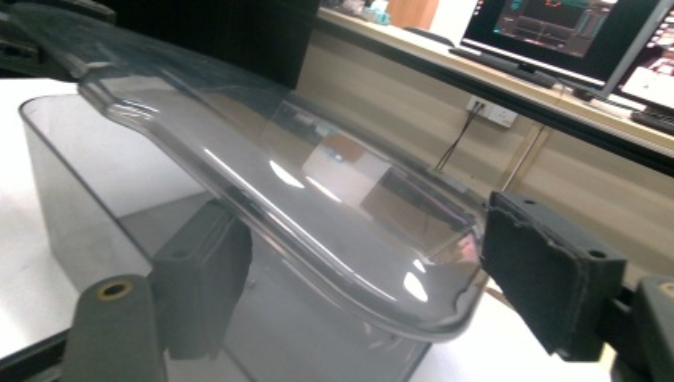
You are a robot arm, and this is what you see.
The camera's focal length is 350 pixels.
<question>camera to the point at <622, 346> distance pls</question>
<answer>The point at <622, 346> sits 6.4 cm from the camera.</answer>
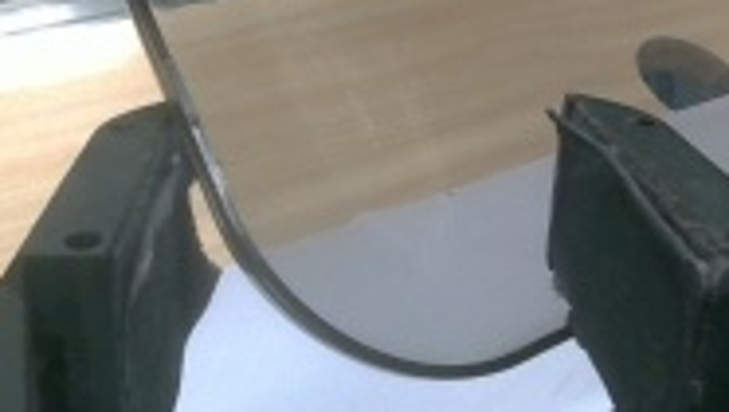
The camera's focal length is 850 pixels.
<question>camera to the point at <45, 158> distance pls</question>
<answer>The point at <45, 158> sits 22.6 cm from the camera.</answer>
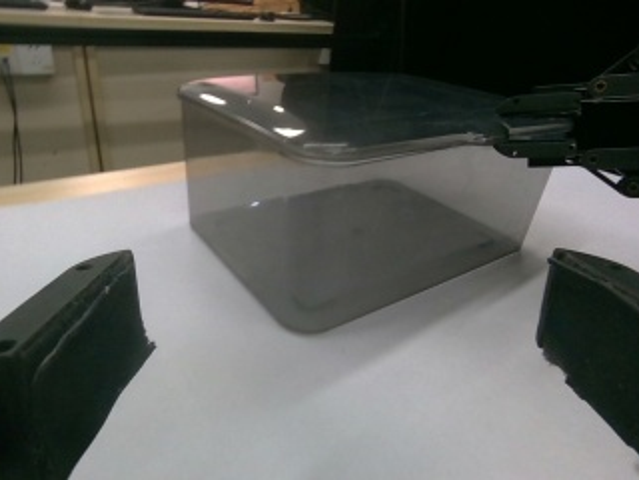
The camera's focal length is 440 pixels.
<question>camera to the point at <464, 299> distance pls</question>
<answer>The point at <464, 299> sits 28.5 cm from the camera.</answer>
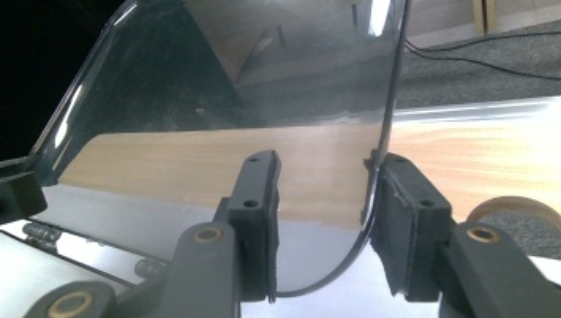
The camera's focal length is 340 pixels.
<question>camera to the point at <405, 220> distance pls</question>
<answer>The point at <405, 220> sits 7.4 cm from the camera.</answer>
